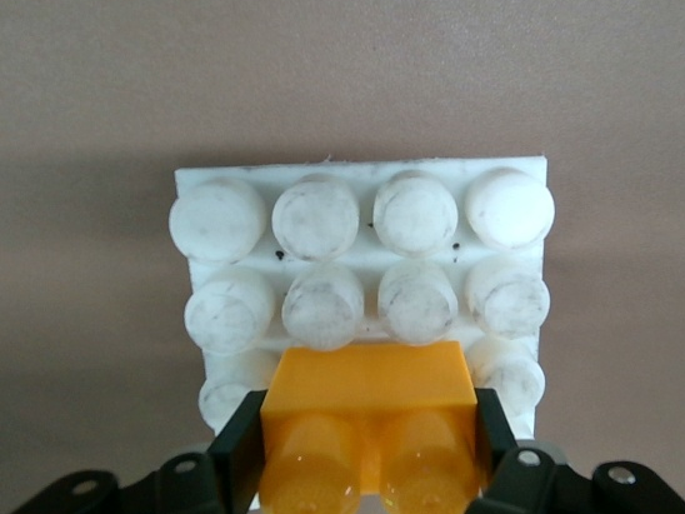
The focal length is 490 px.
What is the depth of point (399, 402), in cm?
14.1
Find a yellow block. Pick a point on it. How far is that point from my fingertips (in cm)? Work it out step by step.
Where the fingertips would meet: at (373, 410), depth ≈ 16.4 cm
Yellow block: at (371, 415), depth ≈ 13.9 cm
Forward = object depth - fingertip depth = 13.9 - 16.4 = -2.5 cm
Right of the fingertips ≈ 0.1 cm
Down from the fingertips ≈ -0.8 cm
Straight-line distance = √(forward² + right² + down²) = √((-2.5)² + 0.1² + (-0.8)²) = 2.6 cm
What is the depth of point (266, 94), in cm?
16.1
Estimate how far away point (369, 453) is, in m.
0.141
